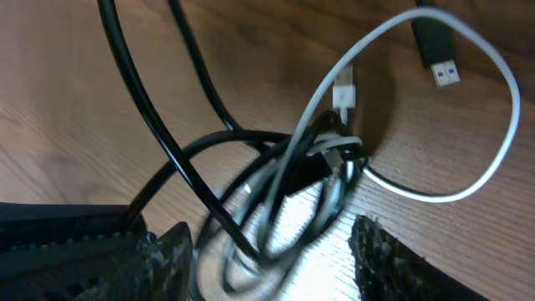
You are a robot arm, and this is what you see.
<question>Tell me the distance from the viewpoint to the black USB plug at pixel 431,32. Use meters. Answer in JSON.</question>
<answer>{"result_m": 0.149}</answer>
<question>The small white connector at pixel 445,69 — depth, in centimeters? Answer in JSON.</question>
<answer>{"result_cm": 14.8}</answer>
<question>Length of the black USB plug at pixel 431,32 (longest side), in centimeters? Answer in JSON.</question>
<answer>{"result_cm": 3.8}</answer>
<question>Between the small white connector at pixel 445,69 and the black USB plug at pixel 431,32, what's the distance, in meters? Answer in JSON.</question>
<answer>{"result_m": 0.022}</answer>
